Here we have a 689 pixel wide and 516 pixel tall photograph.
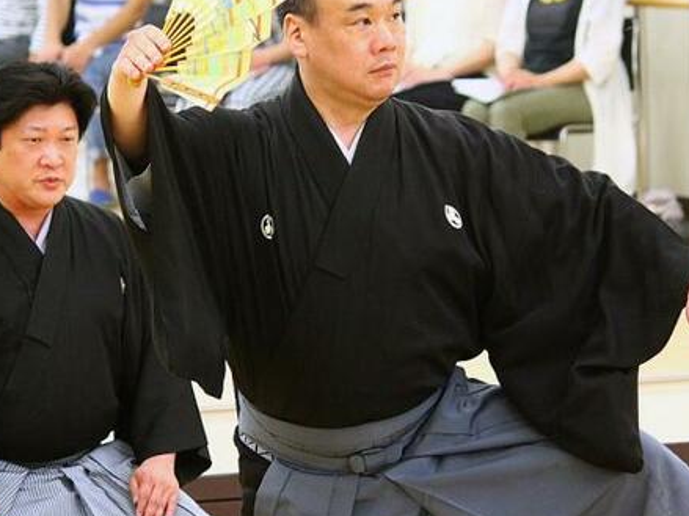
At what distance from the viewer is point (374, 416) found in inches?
260

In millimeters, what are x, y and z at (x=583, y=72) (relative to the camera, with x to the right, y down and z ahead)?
(508, -394, 10111)

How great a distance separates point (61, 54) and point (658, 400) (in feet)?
4.77

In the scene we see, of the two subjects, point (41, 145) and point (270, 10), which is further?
point (41, 145)

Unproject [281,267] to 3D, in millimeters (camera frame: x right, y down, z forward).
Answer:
(-87, 13, 6550)

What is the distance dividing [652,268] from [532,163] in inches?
11.7

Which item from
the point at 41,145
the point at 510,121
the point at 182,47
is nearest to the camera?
the point at 182,47

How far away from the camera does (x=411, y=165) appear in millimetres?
6715

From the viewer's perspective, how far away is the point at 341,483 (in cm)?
663

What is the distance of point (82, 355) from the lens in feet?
28.1

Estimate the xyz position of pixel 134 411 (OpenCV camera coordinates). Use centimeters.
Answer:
(-39, 28, 876)

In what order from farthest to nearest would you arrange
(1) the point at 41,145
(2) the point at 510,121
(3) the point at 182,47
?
(2) the point at 510,121, (1) the point at 41,145, (3) the point at 182,47

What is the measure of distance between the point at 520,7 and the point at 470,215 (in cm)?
332

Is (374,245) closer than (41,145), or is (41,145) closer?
(374,245)

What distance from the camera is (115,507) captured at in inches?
336

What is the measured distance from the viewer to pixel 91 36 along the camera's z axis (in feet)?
31.2

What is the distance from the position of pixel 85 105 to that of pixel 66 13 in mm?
892

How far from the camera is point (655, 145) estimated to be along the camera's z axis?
1024 cm

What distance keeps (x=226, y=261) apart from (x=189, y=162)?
0.17 meters

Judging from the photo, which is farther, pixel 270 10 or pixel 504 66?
pixel 504 66

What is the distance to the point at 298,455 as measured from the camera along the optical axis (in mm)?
6698

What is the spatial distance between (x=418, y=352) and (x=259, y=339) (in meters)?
0.22

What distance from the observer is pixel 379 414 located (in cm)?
661
